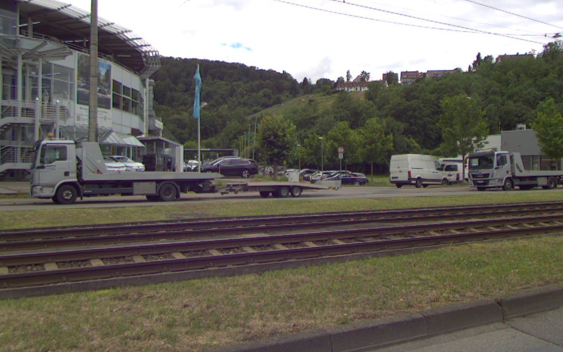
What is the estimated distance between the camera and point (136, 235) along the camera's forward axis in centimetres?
979

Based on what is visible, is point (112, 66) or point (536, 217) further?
point (112, 66)

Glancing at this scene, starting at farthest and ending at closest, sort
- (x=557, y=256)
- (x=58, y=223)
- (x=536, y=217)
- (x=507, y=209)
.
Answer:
(x=507, y=209) → (x=536, y=217) → (x=58, y=223) → (x=557, y=256)

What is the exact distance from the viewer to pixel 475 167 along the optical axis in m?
34.3

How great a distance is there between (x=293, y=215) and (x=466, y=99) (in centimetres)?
3176

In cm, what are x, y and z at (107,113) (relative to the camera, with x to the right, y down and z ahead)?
(-1502, -517, 4245)

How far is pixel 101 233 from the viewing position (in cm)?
946

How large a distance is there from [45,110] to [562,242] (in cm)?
3231

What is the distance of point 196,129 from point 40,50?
1276cm

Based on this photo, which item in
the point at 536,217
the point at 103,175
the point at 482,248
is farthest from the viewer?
the point at 103,175

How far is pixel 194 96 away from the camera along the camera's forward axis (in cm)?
2890

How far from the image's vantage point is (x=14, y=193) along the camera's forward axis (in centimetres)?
2369

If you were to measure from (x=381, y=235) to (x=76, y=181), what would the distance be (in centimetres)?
1457

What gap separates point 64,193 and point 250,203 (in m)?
9.05

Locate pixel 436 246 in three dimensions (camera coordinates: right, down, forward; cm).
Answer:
(244, 106, 817)

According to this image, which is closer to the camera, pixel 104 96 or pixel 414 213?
pixel 414 213

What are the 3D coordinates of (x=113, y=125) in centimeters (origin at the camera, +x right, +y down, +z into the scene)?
(-1489, -428, 4375)

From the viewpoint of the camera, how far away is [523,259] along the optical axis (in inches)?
271

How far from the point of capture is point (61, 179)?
2027cm

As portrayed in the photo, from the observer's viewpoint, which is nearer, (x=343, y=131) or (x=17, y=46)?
(x=17, y=46)

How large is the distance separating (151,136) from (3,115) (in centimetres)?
4628

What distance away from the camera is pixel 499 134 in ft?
260

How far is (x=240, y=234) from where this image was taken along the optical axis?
30.0 ft
